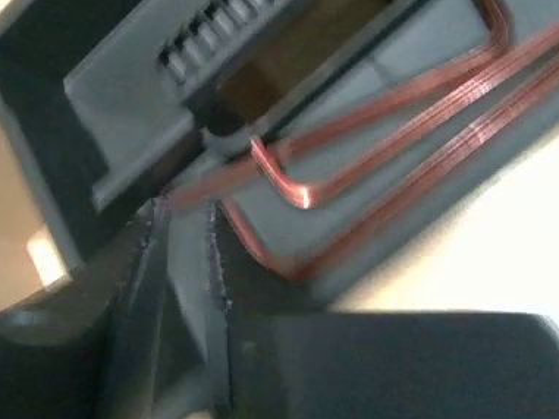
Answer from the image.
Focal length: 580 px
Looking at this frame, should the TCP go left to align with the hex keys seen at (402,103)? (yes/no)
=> No.
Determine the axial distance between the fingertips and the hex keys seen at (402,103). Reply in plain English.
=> Looking down the gripper's axis, the fingertips are behind the hex keys seen at (402,103) by 6.8 cm.
